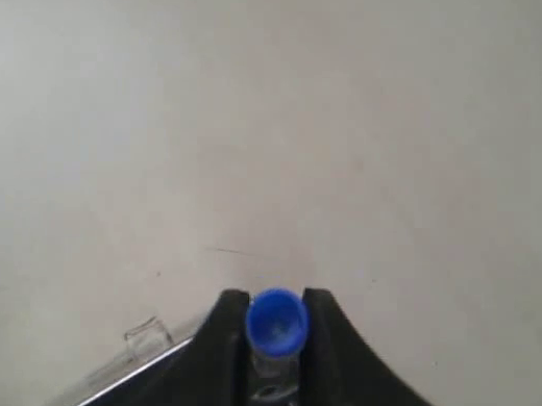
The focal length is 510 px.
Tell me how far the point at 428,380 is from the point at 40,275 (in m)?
0.199

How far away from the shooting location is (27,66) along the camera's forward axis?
27.0cm

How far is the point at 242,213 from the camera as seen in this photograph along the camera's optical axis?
270mm

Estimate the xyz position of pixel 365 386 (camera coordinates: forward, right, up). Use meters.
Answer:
(0.078, 0.014, -0.028)

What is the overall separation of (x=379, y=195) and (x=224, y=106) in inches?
3.92

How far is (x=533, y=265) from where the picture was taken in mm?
292

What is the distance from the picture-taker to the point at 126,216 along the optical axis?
0.260m

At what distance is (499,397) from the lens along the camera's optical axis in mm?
270

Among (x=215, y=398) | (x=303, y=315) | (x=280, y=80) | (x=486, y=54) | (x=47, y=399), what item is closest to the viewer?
(x=215, y=398)

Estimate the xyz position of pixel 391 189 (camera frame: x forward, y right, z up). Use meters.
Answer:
(0.288, 0.068, 0.007)

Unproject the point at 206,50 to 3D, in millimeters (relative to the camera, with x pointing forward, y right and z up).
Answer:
(290, -36, 87)

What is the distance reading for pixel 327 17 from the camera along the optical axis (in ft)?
1.013

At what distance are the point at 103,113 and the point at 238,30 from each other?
0.091 m

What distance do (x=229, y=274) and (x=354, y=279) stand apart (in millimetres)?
66

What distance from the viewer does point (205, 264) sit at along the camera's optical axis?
0.260m

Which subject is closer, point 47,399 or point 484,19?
point 47,399

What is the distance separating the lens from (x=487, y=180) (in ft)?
0.985

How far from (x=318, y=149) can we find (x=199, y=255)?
0.088m

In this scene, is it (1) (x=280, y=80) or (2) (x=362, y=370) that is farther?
(1) (x=280, y=80)

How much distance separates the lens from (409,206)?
0.944 ft

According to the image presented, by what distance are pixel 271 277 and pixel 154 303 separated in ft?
0.193

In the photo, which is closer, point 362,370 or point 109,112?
point 362,370

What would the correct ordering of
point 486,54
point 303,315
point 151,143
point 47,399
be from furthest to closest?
point 486,54
point 151,143
point 47,399
point 303,315
